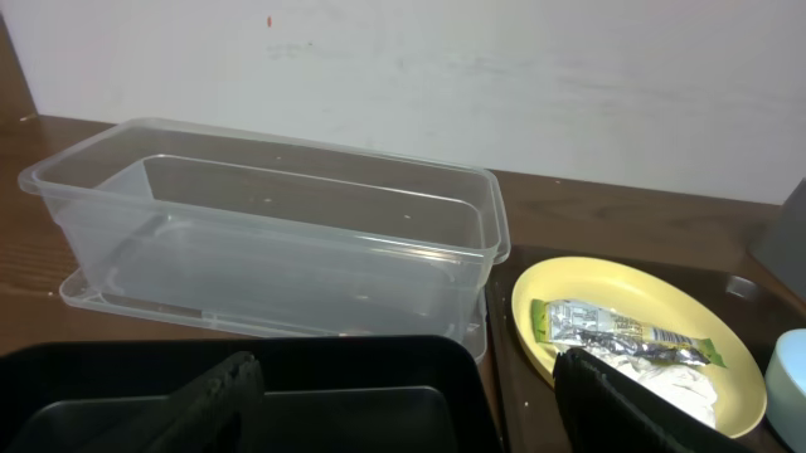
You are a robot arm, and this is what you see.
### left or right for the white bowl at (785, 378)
Easy: right.

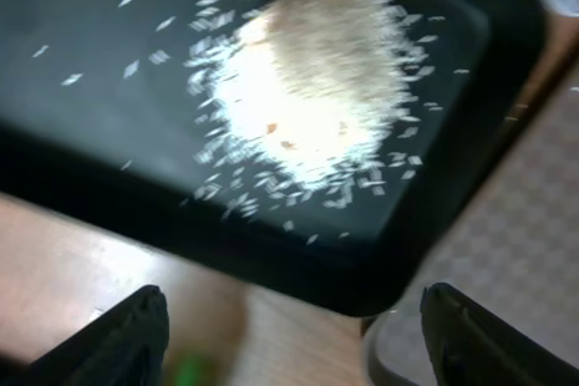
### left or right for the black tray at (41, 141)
Easy: left.

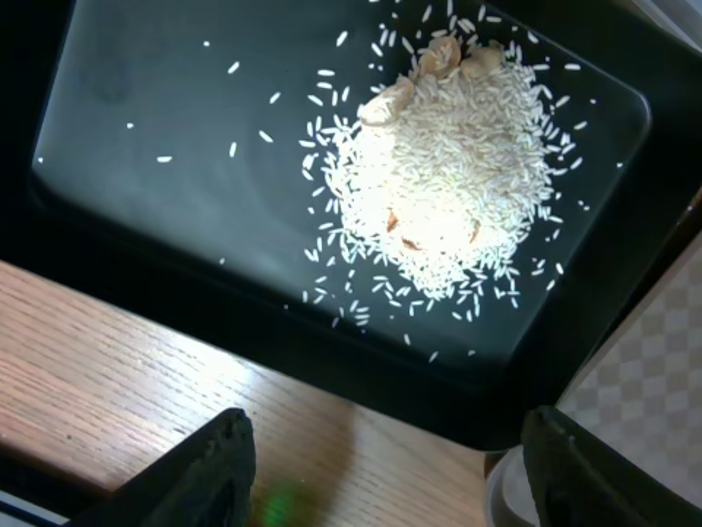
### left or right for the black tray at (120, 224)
Easy: left.

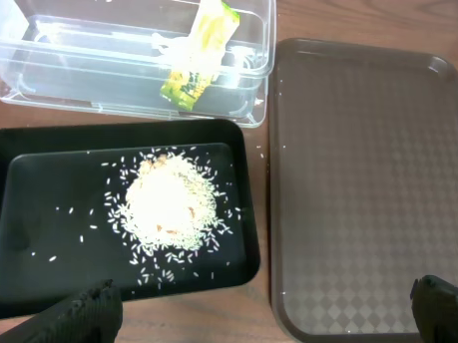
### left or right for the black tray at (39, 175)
Easy: left.

